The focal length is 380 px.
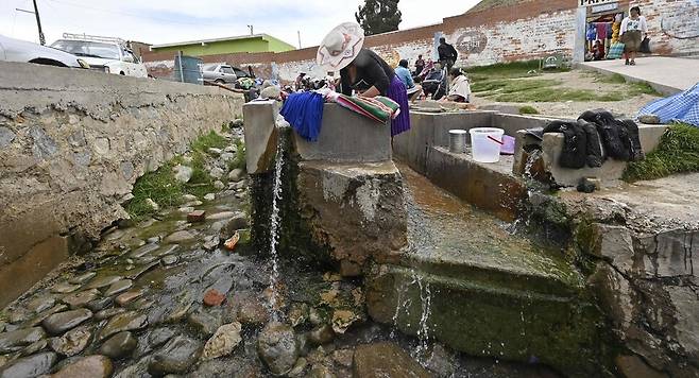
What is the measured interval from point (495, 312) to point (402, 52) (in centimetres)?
1676

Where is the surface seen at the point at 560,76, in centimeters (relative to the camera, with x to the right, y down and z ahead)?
(590, -313, 1057)

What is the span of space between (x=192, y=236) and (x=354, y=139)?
2.37m

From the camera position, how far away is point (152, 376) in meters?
2.44

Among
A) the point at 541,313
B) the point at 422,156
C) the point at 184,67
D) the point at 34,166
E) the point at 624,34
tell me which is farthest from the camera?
the point at 184,67

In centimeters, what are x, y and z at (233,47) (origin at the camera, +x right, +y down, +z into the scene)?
(-874, -1066, 2841)

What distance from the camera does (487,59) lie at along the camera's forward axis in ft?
49.0

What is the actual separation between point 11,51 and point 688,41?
1514 cm

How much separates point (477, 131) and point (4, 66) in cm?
432

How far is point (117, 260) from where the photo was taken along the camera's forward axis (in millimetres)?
3828

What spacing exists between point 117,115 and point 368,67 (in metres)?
3.44

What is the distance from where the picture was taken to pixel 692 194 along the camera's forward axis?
8.96ft

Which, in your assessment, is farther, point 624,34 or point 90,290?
point 624,34

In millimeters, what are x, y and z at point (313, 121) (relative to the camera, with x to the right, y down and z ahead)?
(-301, -571, 3201)

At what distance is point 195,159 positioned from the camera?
679 centimetres

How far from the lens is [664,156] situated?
134 inches

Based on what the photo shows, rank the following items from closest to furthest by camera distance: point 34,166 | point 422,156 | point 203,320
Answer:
point 203,320, point 34,166, point 422,156

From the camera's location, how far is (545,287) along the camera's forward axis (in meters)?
2.44

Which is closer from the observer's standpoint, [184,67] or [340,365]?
[340,365]

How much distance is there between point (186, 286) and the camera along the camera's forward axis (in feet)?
11.1

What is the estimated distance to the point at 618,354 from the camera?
7.58 ft

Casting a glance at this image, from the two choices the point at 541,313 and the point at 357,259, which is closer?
the point at 541,313

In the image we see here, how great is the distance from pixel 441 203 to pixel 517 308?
64.7 inches
